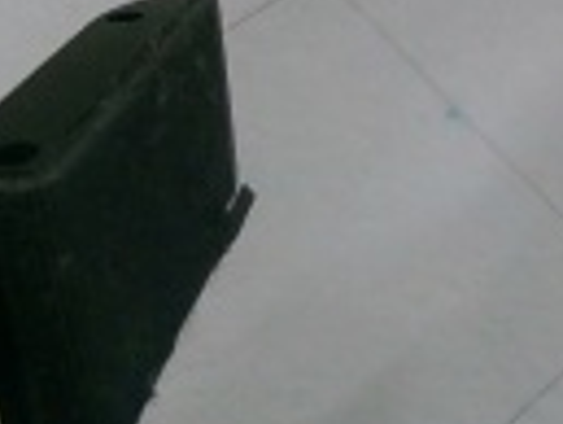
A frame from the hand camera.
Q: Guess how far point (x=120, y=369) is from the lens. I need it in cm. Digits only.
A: 9.1
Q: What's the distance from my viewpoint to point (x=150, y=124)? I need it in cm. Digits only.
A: 9.6
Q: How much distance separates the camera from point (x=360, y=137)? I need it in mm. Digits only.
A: 178
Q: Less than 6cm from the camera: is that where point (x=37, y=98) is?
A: no
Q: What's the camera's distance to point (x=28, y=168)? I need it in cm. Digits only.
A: 8.1
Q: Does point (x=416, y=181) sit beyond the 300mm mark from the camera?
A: no
